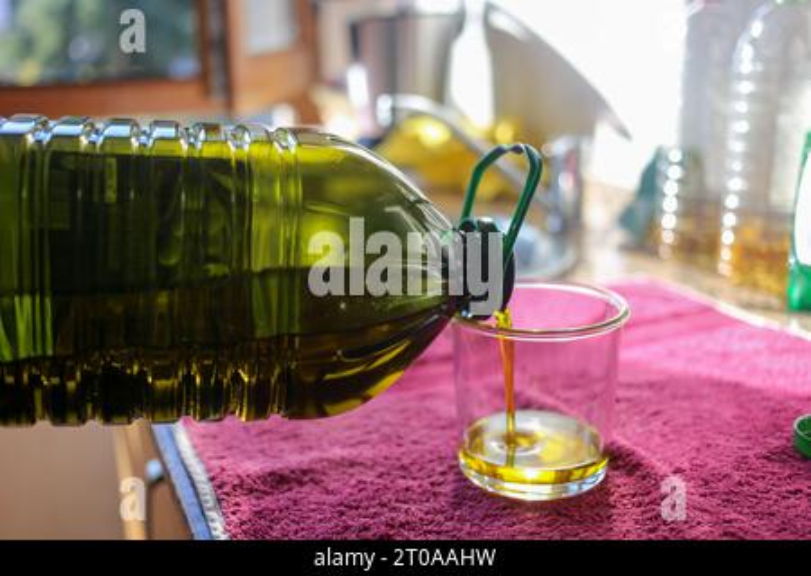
The real-world width of the glass tumbler at pixel (539, 391) is close to 7.3 cm.
The glass tumbler at pixel (539, 391) appears at a camera distance of 77.3 cm.
